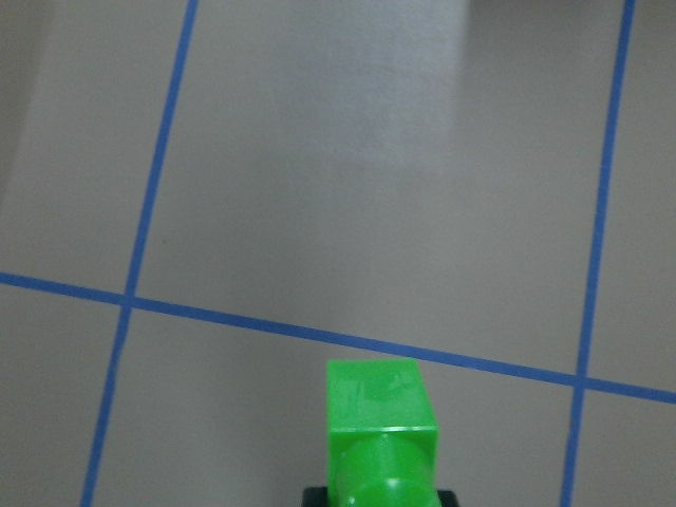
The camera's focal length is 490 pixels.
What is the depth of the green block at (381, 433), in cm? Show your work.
Physical size ≈ 2.9 cm
Endpoints: (329, 434), (437, 432)
Size in pixels = √((437 - 329)² + (434 - 432)²) = 108 px
Distance = focal length × physical size / size in pixels = 490 × 2.9 / 108 = 13.2 cm
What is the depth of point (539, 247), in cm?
43.6
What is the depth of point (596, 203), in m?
0.440
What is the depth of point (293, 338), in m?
0.427
